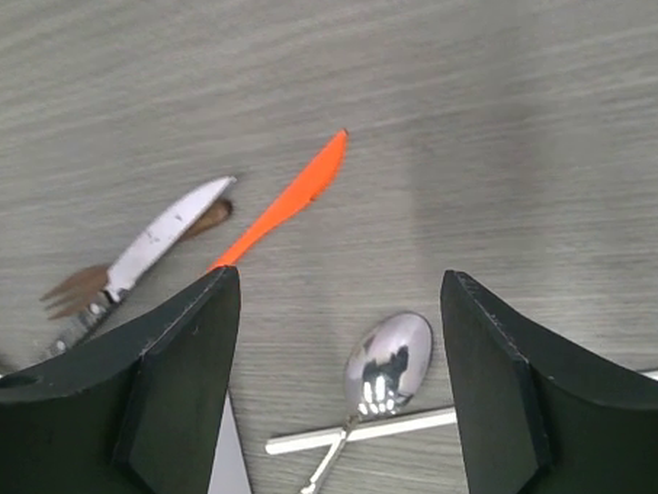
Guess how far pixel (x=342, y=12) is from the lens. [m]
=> approximately 0.260m
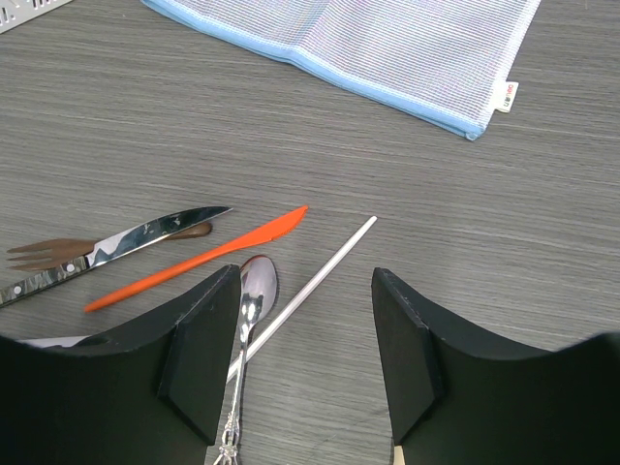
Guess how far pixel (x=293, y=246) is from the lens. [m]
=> approximately 0.290m
